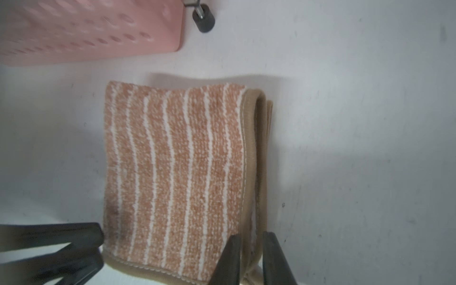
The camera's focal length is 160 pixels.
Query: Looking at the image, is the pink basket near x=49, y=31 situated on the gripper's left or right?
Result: left
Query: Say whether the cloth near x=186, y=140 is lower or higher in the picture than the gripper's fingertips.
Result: higher
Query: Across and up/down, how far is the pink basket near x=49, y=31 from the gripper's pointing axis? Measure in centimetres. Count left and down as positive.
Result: 13.4, -10.5
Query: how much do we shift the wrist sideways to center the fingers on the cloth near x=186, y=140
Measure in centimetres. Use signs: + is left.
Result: 3.2
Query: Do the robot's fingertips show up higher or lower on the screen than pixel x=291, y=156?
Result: lower
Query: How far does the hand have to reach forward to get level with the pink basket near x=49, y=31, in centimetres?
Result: 7.4
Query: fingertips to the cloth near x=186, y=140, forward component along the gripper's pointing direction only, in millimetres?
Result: 35
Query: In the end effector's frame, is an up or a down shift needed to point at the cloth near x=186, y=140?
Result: up
